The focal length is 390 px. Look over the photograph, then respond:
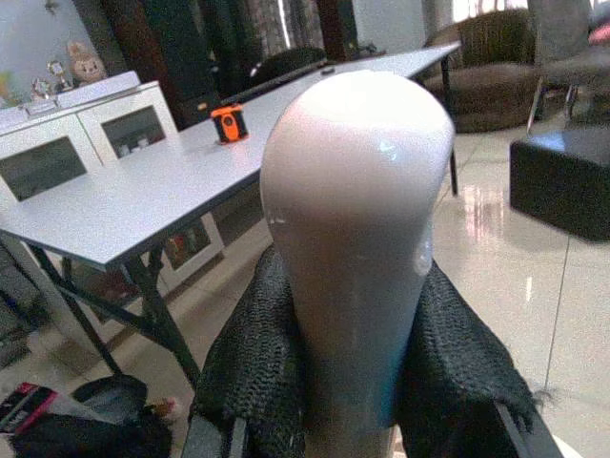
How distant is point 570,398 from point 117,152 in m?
1.492

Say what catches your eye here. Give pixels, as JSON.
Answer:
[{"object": "broom handle", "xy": [355, 229]}]

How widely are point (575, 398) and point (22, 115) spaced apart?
1.626 m

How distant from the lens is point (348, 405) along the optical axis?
66 mm

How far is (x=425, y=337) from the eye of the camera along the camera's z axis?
0.063 metres

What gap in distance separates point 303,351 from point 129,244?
1.783 ft

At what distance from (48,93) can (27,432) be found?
115.7cm

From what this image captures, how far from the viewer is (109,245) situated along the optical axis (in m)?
0.561

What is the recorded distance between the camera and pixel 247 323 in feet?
0.207

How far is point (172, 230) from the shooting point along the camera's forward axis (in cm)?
58.6

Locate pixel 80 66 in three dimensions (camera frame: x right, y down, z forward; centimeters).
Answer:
(-86.5, -62.4, 146.7)

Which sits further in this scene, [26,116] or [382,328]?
[26,116]

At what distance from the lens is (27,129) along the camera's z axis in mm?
1144

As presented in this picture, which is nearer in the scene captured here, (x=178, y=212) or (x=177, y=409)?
(x=178, y=212)

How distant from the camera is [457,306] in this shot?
6.6 centimetres

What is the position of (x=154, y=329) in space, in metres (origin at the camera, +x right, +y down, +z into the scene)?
(-0.284, 0.183, 0.719)

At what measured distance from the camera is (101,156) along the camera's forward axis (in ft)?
4.303

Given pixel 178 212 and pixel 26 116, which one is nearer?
pixel 178 212
